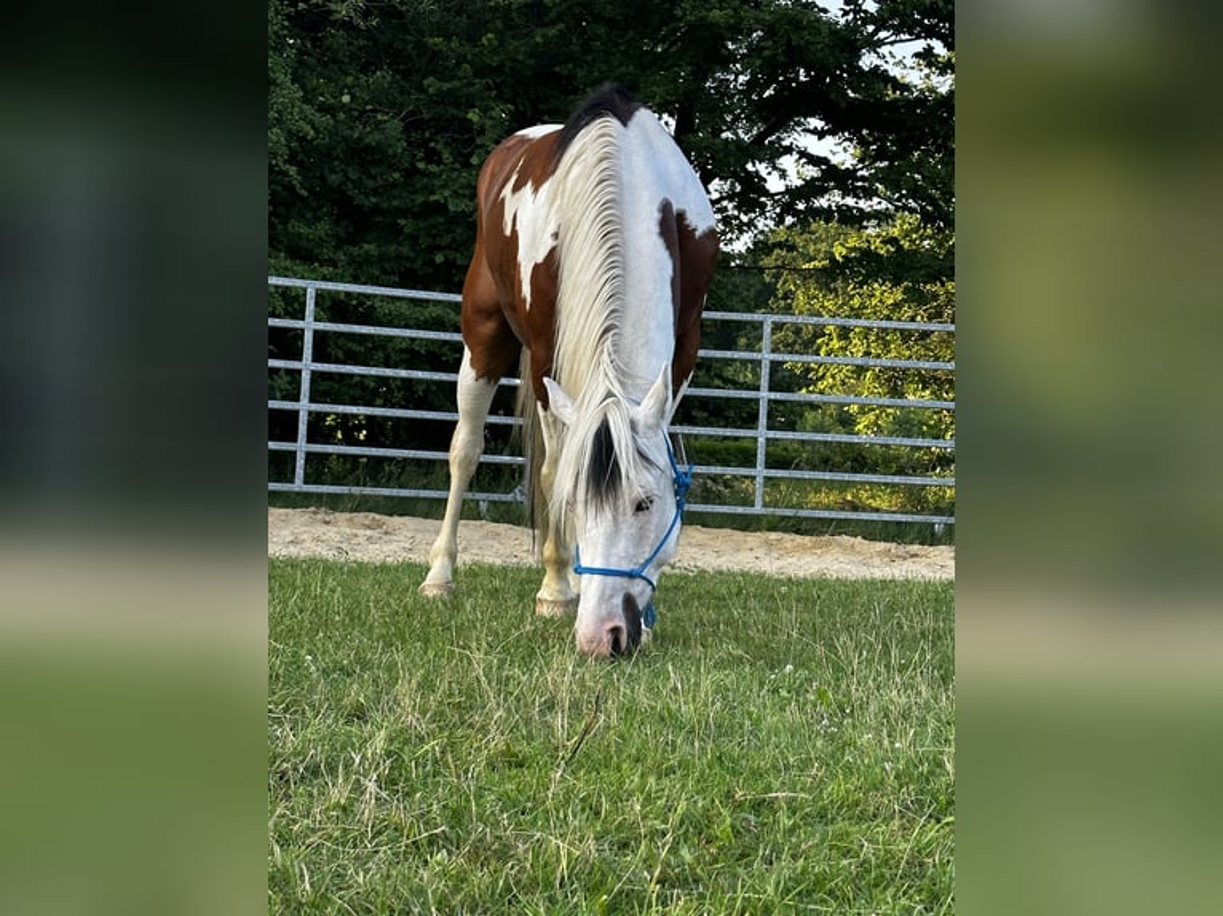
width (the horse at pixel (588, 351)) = 0.64 m
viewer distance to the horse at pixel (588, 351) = 4.30 m
